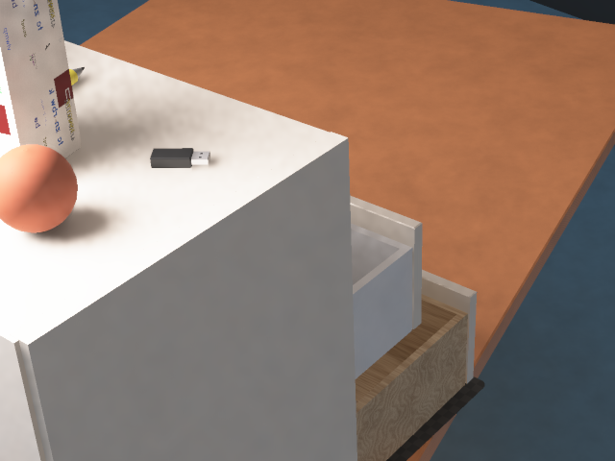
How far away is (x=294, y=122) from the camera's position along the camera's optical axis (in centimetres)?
87.9

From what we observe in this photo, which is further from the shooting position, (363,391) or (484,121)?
(484,121)

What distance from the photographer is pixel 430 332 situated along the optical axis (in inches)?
47.58

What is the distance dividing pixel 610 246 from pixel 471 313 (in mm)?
1501

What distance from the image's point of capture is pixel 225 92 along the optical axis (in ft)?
6.100

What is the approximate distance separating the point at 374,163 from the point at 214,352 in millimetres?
873

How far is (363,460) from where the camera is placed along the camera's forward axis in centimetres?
109.7

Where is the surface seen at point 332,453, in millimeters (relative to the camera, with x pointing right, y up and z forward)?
(21, -188, 990)

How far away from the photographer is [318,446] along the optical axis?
3.169 feet

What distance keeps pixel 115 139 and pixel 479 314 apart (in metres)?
0.611

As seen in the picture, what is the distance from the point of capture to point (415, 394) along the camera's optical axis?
1.138m

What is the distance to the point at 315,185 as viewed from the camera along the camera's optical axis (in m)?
0.841

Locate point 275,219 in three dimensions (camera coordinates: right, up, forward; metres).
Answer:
(-0.022, 0.008, 0.815)

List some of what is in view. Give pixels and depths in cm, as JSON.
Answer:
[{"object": "plug", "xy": [178, 157], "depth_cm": 82.3}]

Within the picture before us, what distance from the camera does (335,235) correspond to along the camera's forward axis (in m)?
0.883

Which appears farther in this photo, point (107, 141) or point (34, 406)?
point (107, 141)

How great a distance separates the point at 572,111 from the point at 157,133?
1022mm
